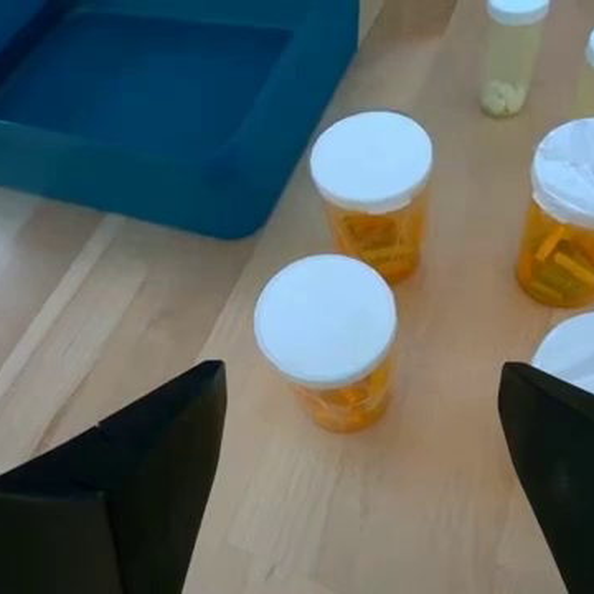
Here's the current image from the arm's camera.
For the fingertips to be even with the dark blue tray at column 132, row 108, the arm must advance 0.27 metres.
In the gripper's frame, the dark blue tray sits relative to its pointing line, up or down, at 0.06 metres up.
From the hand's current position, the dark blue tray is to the left.
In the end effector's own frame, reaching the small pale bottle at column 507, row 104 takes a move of 0.10 metres right, 0.06 metres up and 0.21 metres forward.
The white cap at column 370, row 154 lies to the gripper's right.
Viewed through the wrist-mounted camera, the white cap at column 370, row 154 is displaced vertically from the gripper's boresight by 0.04 metres up.
